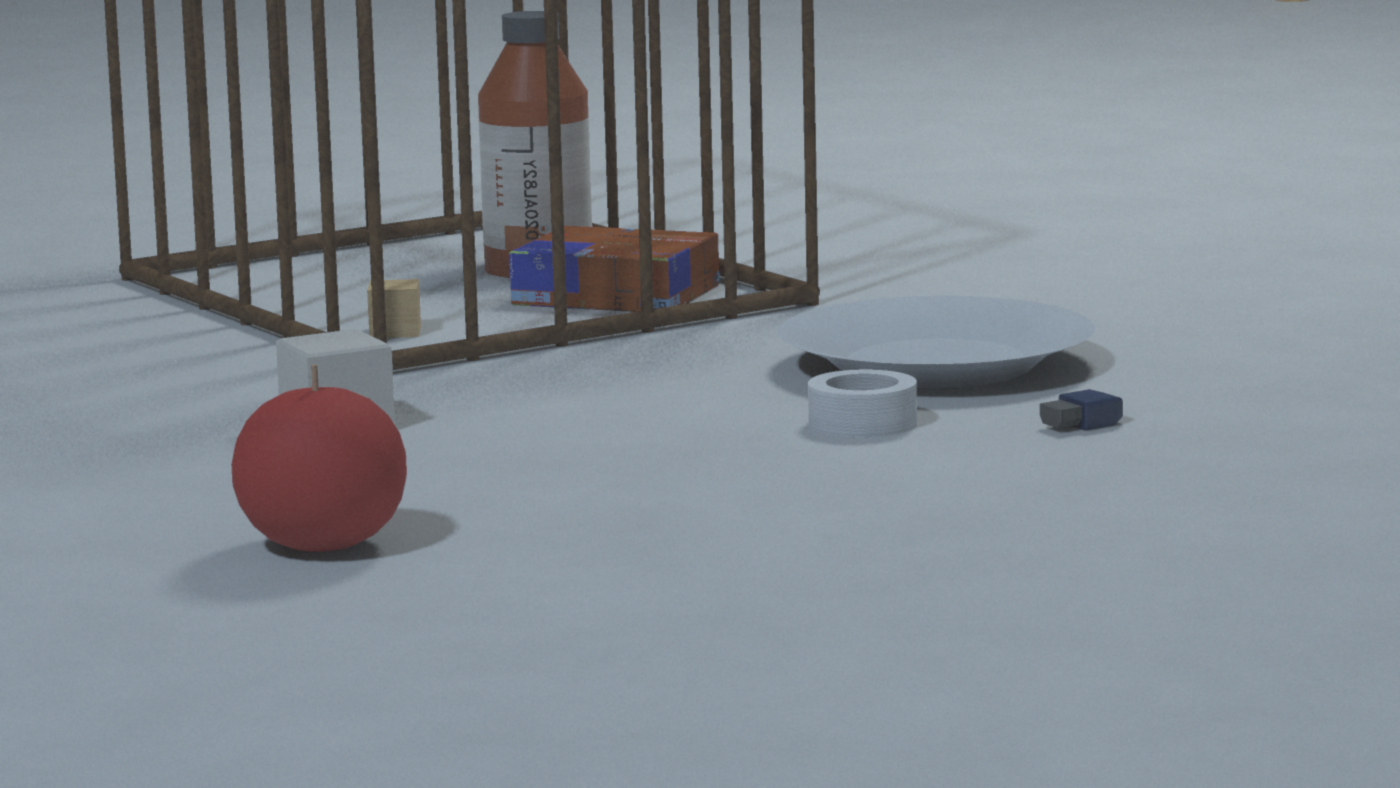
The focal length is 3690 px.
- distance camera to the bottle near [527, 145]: 193 centimetres.
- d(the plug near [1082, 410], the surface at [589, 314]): 34 centimetres.
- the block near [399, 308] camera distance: 181 centimetres.
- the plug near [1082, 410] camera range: 160 centimetres.
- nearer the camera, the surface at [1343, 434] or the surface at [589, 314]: The surface at [1343, 434].
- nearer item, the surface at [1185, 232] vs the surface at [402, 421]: The surface at [402, 421].
